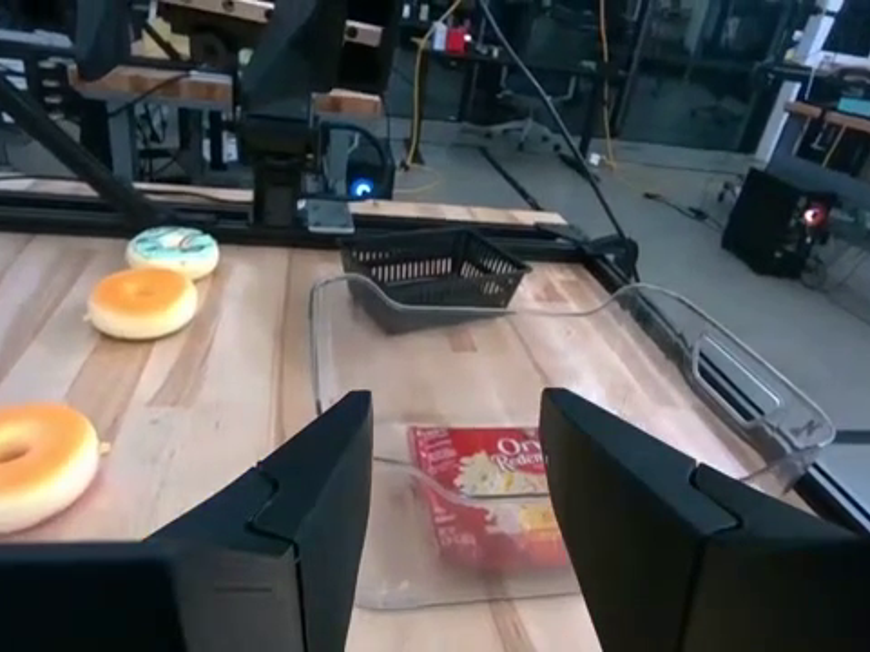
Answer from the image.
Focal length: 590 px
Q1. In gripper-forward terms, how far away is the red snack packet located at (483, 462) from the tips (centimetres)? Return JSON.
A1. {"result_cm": 20.6}

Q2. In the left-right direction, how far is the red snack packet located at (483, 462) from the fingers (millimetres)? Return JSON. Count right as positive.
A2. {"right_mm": 29}

